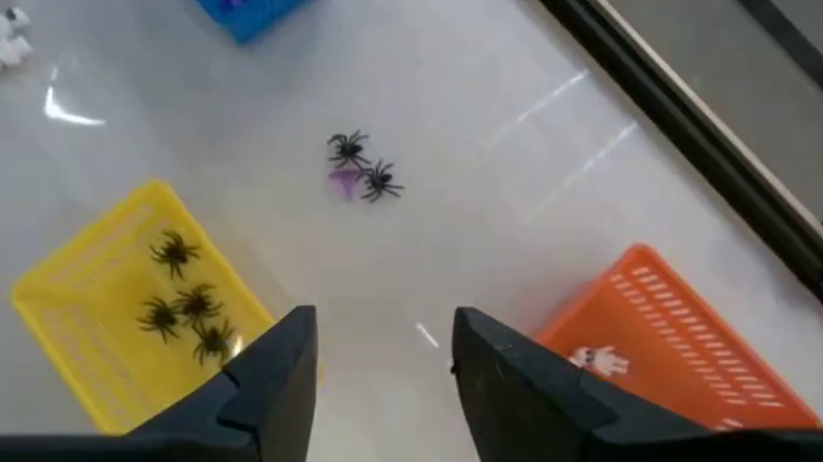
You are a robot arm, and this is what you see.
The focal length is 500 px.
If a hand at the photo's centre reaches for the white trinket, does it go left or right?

Right.

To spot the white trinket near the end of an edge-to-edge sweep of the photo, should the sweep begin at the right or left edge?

Left.

